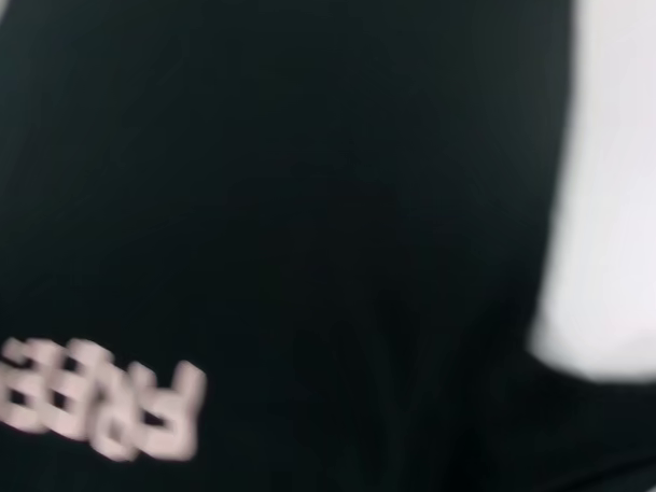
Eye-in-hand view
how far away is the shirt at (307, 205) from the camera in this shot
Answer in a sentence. The camera sees the shirt at (307, 205) at a depth of 37.1 cm.
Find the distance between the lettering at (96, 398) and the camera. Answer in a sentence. The image puts the lettering at (96, 398) at a depth of 38.9 cm.
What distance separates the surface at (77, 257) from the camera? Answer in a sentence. In this image, the depth of the surface at (77, 257) is roughly 44.9 cm.
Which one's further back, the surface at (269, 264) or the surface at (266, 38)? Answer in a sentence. Ranking the surface at (269, 264) and the surface at (266, 38) by depth, the farther comes out as the surface at (266, 38).
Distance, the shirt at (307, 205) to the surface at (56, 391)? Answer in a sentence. Taking depth into account, the shirt at (307, 205) and the surface at (56, 391) are 19.6 cm apart.
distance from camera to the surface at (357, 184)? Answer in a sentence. The estimated depth of the surface at (357, 184) from the camera is 36.0 cm.
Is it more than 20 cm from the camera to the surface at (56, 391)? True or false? True.
